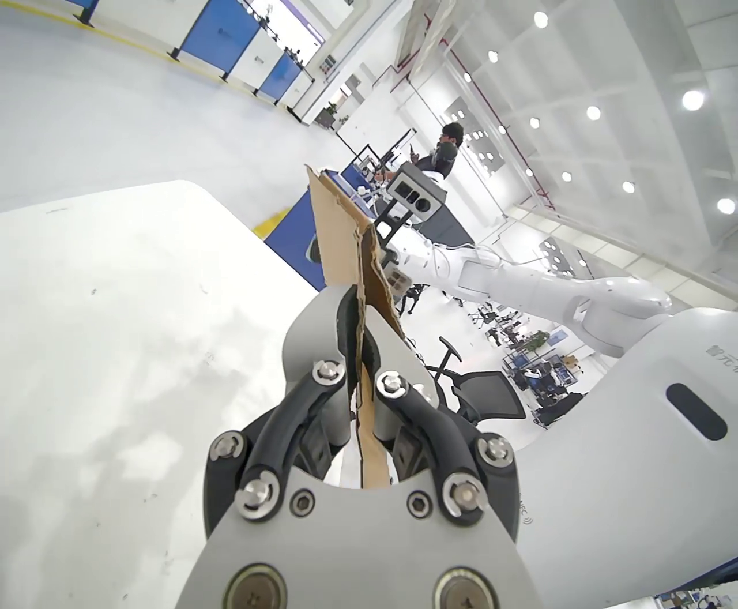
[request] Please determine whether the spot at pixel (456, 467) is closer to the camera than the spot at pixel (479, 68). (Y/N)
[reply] Y
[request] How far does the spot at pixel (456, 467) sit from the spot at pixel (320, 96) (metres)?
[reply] 7.11 m
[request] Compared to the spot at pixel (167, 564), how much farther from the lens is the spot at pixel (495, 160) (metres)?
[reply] 6.12 m
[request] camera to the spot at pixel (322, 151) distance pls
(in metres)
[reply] 5.68 m
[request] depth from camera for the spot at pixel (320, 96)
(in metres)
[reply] 5.53 m
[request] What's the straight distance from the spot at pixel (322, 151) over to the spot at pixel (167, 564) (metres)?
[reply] 6.54 m
